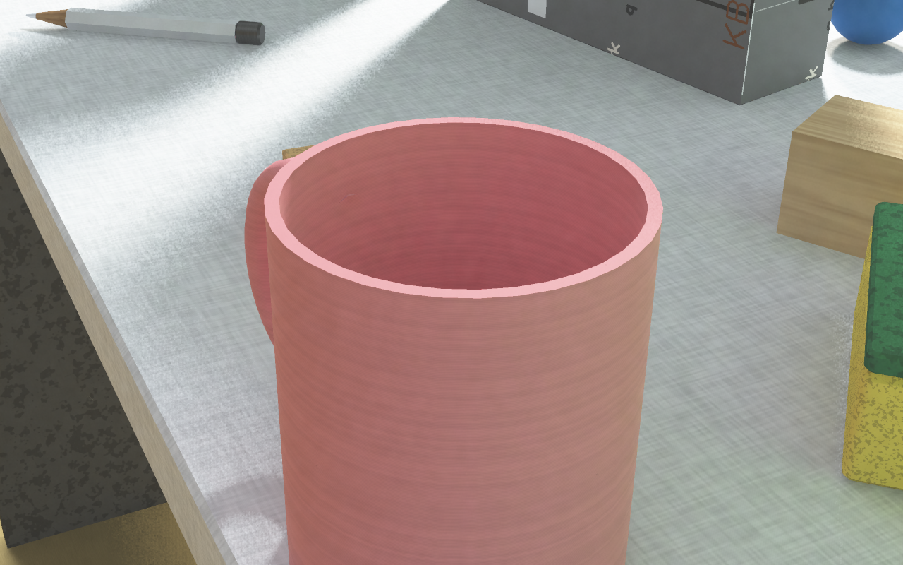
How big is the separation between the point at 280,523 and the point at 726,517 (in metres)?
0.109

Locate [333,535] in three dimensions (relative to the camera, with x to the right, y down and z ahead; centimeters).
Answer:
(-2.5, 5.3, 26.7)

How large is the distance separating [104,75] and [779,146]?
289 millimetres

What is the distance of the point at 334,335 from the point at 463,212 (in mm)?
74

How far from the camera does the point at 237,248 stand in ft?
1.405

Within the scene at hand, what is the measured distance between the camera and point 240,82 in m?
0.555

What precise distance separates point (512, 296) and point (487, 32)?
40.6 centimetres

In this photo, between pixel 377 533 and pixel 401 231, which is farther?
pixel 401 231

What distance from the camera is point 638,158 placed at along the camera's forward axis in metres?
0.493

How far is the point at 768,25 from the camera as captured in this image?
52.8 cm

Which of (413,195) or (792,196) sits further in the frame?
(792,196)

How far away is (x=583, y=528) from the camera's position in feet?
0.869

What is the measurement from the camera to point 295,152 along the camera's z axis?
0.436 meters

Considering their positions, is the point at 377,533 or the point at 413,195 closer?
the point at 377,533

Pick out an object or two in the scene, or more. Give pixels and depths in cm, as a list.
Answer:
- mug (456, 373): 23.4 cm

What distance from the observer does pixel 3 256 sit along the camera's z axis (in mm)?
1106

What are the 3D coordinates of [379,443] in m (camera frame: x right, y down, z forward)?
(-0.014, 0.031, 0.246)

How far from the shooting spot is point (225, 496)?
12.56 inches
